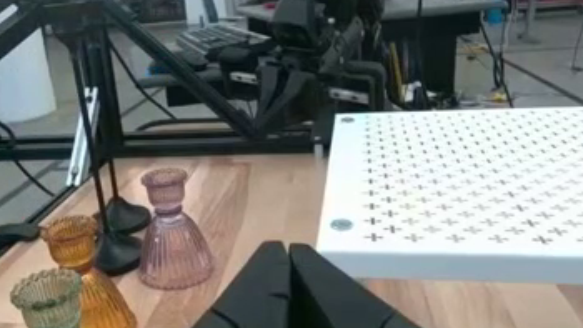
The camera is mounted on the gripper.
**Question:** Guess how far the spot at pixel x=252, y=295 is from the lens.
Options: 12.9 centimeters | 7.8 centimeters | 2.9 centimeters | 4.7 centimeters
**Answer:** 7.8 centimeters

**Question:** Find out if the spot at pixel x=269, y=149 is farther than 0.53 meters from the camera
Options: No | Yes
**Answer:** Yes

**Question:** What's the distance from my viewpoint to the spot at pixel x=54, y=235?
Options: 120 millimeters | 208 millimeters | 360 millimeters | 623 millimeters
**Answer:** 360 millimeters

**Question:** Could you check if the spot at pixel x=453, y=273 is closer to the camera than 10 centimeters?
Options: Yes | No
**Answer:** No

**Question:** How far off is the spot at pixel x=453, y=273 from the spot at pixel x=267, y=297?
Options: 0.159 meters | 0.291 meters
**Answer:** 0.159 meters

